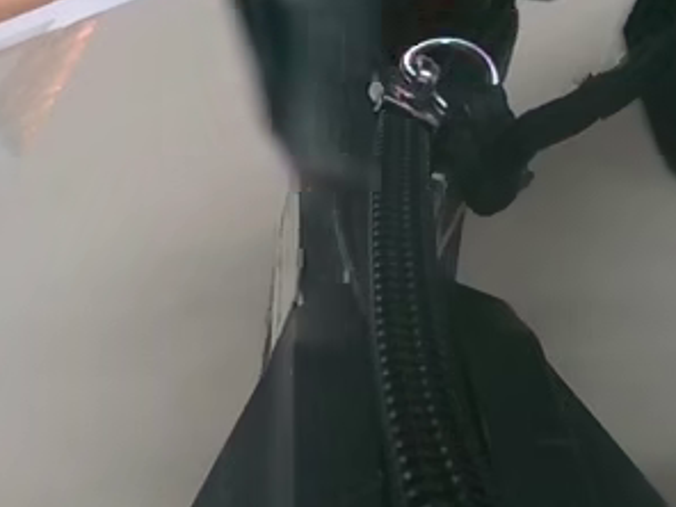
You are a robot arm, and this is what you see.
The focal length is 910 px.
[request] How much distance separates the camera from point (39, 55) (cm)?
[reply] 64.0 cm
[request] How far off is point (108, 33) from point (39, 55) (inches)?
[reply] 2.4 in
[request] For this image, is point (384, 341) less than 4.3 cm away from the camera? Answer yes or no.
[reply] No
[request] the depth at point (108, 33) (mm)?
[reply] 619 mm
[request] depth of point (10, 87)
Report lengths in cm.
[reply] 60.3 cm
